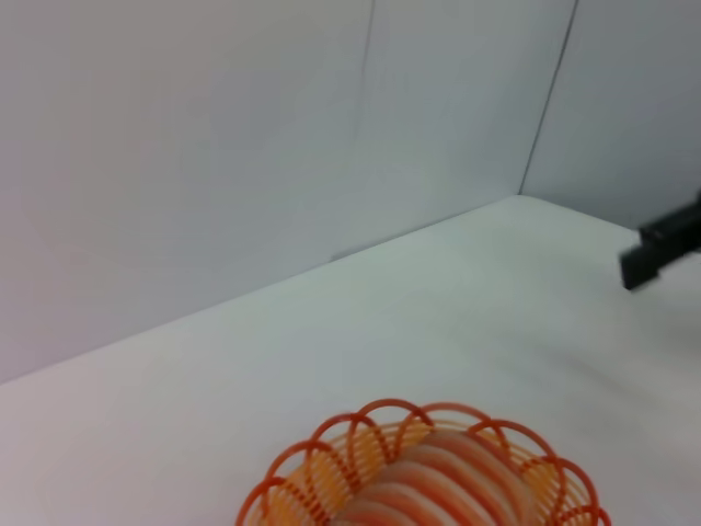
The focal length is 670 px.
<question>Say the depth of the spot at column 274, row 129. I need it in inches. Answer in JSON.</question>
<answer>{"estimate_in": 18.5}</answer>
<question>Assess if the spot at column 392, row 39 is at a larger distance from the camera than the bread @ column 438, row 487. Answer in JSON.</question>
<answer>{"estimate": true}</answer>
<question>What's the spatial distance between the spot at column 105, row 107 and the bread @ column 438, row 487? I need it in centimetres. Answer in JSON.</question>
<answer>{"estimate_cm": 25.6}</answer>
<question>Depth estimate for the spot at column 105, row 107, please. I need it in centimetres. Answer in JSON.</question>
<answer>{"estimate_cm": 36.0}</answer>
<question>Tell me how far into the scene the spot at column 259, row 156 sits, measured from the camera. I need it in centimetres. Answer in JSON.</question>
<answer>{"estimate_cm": 46.8}</answer>
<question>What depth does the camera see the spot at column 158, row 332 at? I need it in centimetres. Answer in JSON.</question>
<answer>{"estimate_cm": 44.6}</answer>
